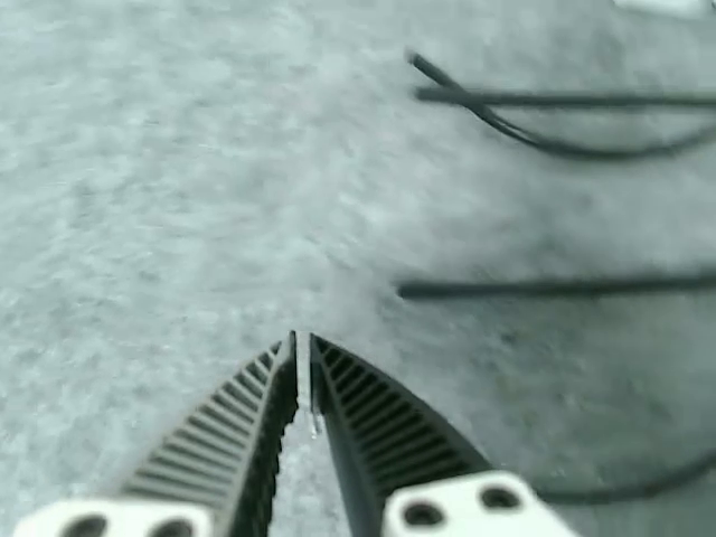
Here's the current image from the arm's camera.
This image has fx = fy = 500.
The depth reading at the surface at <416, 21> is 18.8 cm.
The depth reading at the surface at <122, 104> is 20.7 cm.
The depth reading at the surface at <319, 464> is 16.8 cm.
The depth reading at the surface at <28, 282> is 20.1 cm.
